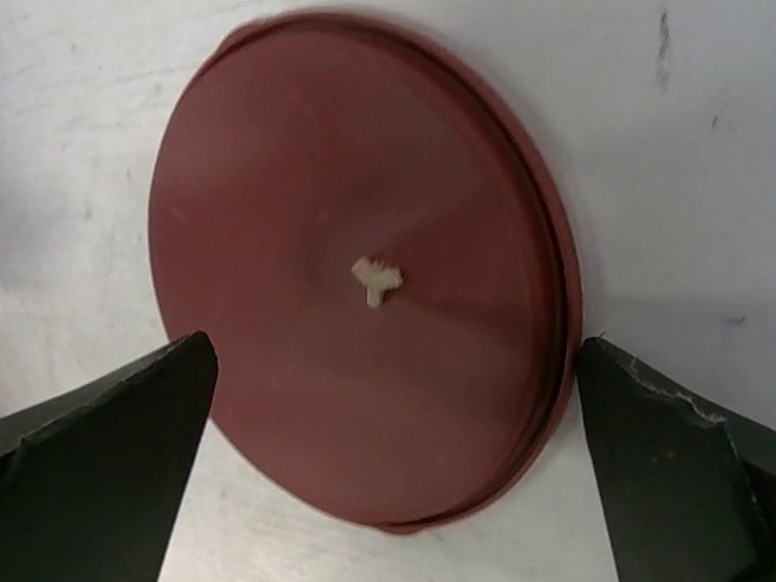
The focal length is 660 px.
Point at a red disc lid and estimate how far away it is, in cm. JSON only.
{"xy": [361, 232], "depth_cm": 16.3}
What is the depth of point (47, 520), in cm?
8.4
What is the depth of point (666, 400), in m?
0.103
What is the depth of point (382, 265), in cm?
16.1
